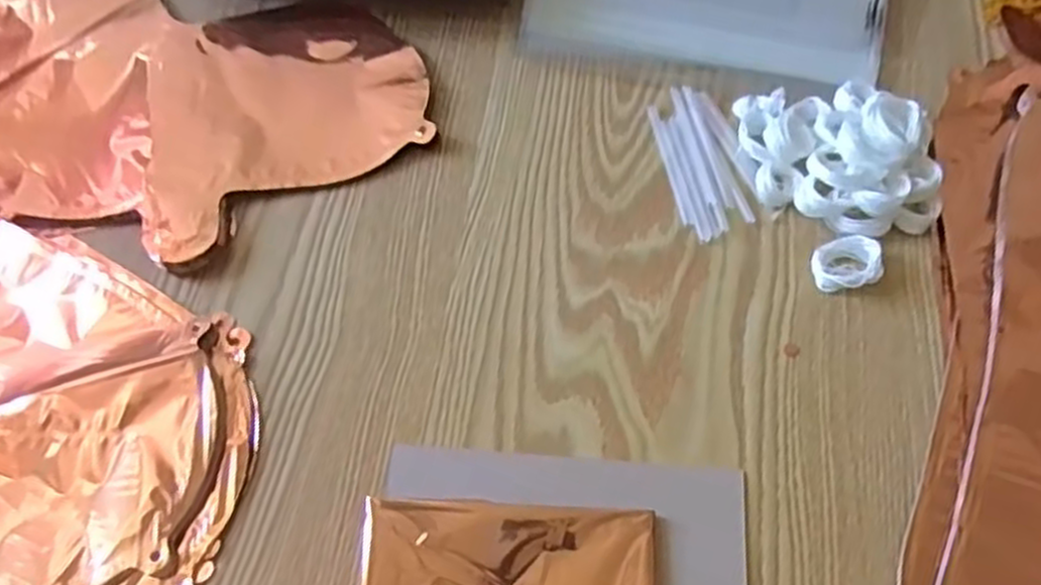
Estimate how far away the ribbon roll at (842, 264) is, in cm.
39.8
